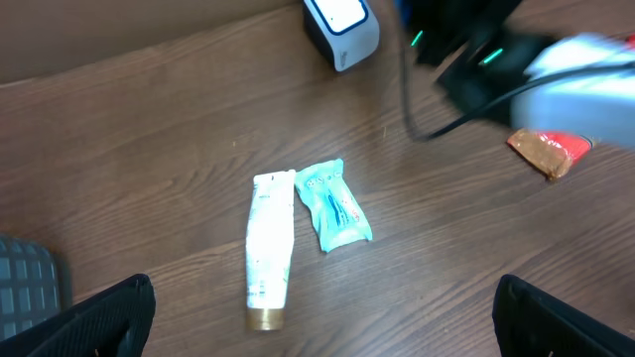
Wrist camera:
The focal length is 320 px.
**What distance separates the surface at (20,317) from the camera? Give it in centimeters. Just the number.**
35.3

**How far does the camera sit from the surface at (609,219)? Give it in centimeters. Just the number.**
47.8

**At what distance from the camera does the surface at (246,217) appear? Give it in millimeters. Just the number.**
484

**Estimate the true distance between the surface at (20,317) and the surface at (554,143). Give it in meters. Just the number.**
0.725

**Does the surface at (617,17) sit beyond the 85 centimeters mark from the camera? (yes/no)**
No

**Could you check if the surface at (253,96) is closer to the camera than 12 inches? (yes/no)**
No

